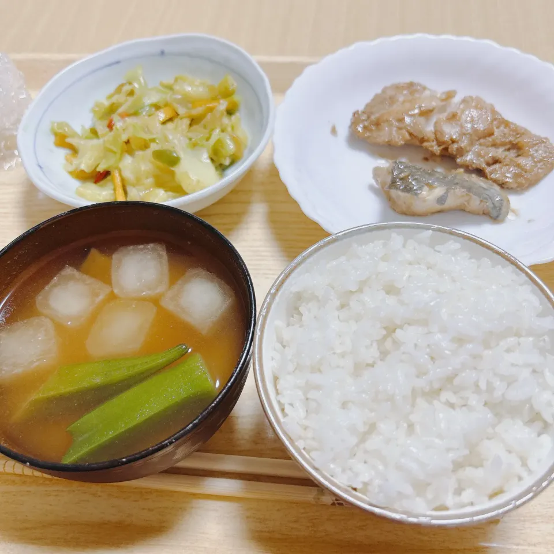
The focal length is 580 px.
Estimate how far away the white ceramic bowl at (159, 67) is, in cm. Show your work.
Opposite edges: (19, 124), (272, 124)
Physical span ≈ 14.3 cm
Apparent span = 272 − 19 = 253 px
Depth = focal length × physical span ÷ apparent span = 580 × 14.3 ÷ 253 = 32.8 cm
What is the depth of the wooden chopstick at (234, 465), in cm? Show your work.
Opposite edges: (177, 463), (308, 474)
Physical span ≈ 4.9 cm
Apparent span = √((308 − 177)² + (474 − 463)²) = 131 px
Depth = focal length × physical span ÷ apparent span = 580 × 4.9 ÷ 131 = 21.7 cm
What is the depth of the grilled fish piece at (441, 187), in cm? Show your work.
Opposite edges: (375, 182), (510, 206)
Physical span ≈ 6.7 cm
Apparent span = √((510 − 375)² + (206 − 182)²) = 137 px
Depth = focal length × physical span ÷ apparent span = 580 × 6.7 ÷ 137 = 28.4 cm
